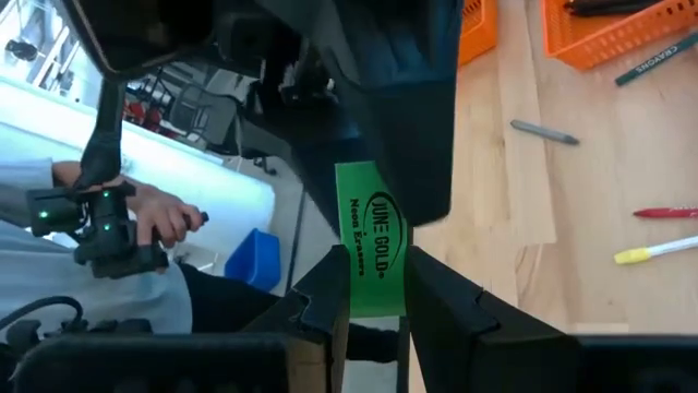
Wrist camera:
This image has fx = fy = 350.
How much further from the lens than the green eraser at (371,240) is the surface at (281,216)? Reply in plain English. The surface at (281,216) sits deeper in the scene than the green eraser at (371,240), by 276.6 cm.
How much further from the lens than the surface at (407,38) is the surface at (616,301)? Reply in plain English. The surface at (616,301) sits deeper in the scene than the surface at (407,38), by 21.7 cm.
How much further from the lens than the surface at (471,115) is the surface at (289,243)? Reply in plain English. The surface at (289,243) sits deeper in the scene than the surface at (471,115), by 210.9 cm.
